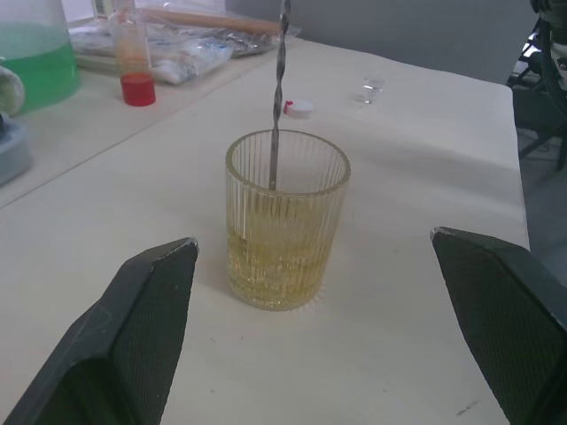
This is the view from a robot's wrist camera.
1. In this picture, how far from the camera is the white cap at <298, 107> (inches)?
About 16.8 inches
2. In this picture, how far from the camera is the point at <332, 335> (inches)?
About 7.9 inches
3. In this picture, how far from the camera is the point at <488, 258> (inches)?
About 2.9 inches
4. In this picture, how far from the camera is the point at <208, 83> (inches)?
About 18.9 inches
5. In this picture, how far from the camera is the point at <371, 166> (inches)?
About 13.6 inches
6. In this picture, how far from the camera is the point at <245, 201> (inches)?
About 6.8 inches
